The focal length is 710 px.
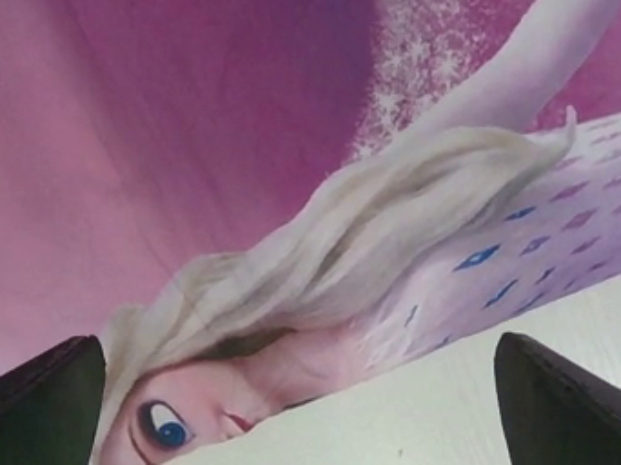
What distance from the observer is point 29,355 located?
23.3cm

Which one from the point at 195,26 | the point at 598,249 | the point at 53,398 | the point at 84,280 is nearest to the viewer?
the point at 53,398

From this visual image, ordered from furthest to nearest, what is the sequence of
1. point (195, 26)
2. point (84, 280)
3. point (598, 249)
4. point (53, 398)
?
1. point (598, 249)
2. point (84, 280)
3. point (195, 26)
4. point (53, 398)

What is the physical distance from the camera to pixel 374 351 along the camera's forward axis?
249 mm

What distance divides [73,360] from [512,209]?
0.526 feet

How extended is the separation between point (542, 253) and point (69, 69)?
0.164 m

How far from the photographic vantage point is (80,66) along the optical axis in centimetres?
20.3

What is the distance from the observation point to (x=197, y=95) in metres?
0.211

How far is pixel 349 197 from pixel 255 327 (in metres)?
0.055

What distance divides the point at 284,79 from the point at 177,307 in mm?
82

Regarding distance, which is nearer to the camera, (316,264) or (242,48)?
(242,48)

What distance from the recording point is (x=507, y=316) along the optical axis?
0.252 m

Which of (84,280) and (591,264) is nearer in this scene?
(84,280)

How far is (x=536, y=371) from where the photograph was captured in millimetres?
124

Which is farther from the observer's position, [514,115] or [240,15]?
[514,115]

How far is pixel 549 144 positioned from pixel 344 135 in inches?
2.69

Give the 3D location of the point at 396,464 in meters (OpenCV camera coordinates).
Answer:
(0.033, 0.089, 0.270)

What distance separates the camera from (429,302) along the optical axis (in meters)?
0.246

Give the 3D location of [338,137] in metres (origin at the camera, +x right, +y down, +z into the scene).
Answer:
(0.009, -0.029, 0.222)

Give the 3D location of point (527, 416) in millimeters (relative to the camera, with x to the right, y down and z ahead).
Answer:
(39, 33, 128)

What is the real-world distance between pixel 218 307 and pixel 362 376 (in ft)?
0.192

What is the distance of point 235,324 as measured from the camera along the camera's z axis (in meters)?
0.238

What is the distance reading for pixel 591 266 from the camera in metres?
0.251
